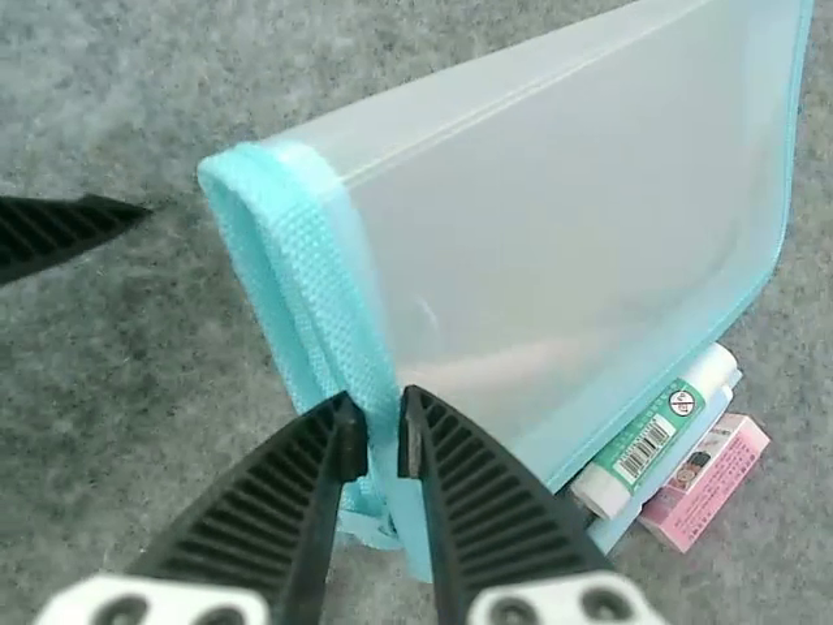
[request] How long is the small pink box at its longest point?
[reply] 6.0 centimeters
[request] depth of the white tube
[reply] 22.8 centimeters
[request] How far away does the small pink box sit from the point where this was shot?
[reply] 23.2 centimeters
